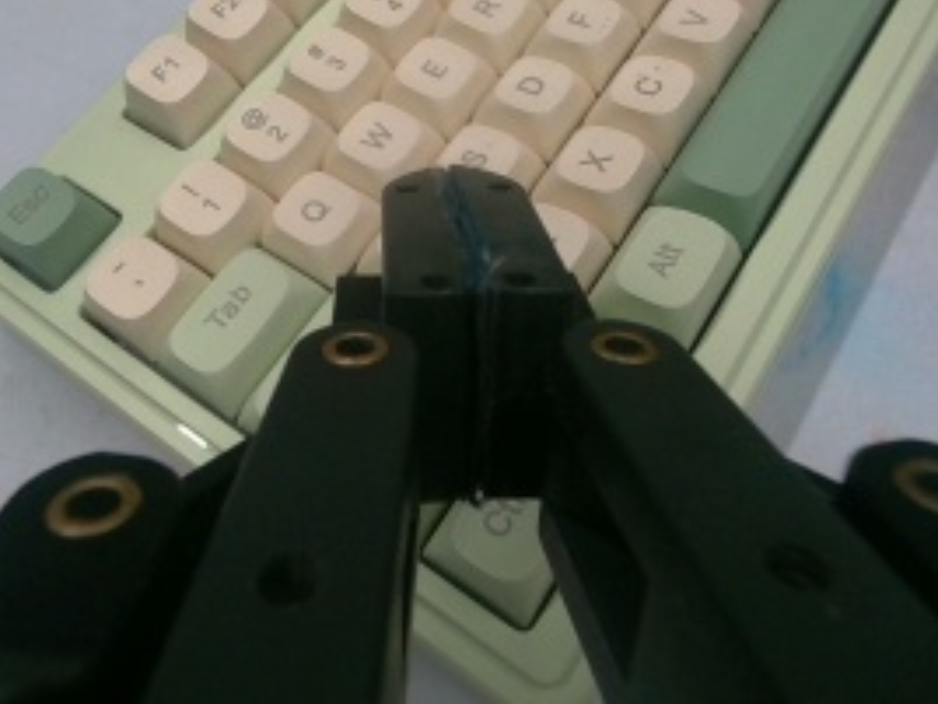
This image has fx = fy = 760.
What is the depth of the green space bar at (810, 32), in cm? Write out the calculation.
Actual span: about 1.7 cm
Edges: (774, 11), (855, 58)
Span in the image = sqrt((855 - 774)^2 + (58 - 11)^2) = 94 px
Depth = focal length * actual span / span in the image = 760 * 1.7 / 94 = 13.7 cm
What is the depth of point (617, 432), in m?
0.07
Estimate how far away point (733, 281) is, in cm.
12.5
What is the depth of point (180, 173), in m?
0.15
